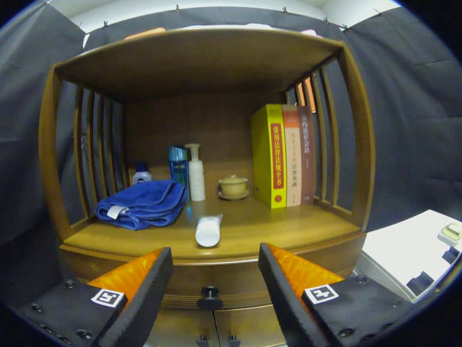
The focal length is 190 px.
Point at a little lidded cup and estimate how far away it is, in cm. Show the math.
Location: (233, 187)
Edges: (218, 187), (247, 187)
Apparent size = 247 - 218 = 29 px
Actual size ≈ 8.5 cm
Depth = focal length × actual size / apparent size = 190 × 8.5 / 29 = 55.7 cm
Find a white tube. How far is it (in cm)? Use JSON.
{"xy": [208, 231], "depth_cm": 28.8}
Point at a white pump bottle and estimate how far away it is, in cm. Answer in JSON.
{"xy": [195, 172], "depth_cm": 57.6}
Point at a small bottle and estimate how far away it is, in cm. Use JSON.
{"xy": [141, 174], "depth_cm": 57.3}
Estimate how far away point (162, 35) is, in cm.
23.6
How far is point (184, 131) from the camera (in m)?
0.61
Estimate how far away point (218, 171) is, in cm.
62.9
